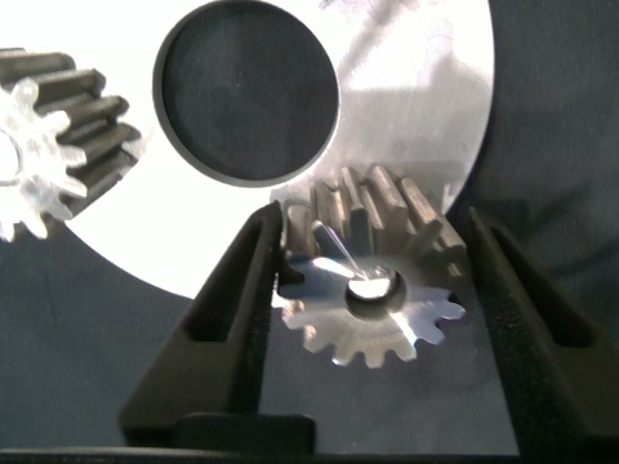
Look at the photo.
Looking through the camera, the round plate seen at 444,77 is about 11.8 centimeters away.
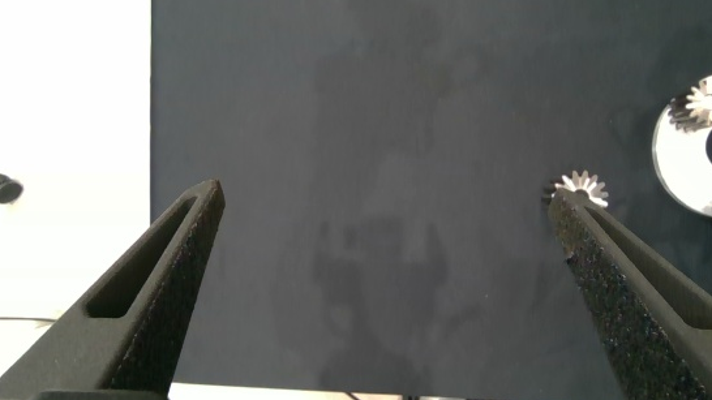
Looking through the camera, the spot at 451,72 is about 43.3 centimeters away.
